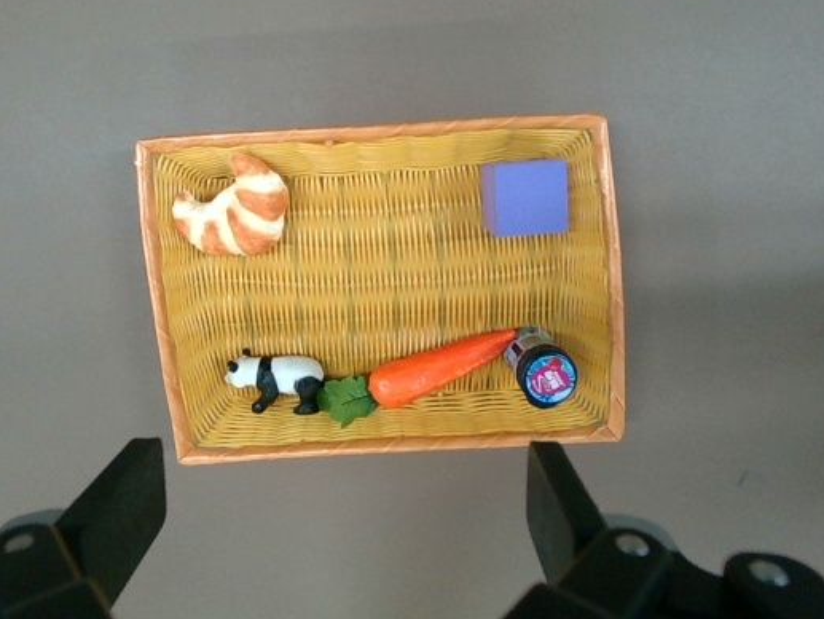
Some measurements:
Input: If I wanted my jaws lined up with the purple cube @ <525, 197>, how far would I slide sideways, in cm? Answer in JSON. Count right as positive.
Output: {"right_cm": 12.7}
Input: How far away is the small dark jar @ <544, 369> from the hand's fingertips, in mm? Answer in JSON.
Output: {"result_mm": 374}
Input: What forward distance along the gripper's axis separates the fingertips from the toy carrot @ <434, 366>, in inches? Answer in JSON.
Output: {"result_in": 15.6}
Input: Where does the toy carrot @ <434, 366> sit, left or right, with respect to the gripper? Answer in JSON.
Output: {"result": "right"}
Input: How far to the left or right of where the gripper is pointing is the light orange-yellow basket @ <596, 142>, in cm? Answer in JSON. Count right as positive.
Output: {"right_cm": 18.8}
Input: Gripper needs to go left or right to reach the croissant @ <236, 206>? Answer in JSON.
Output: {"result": "left"}
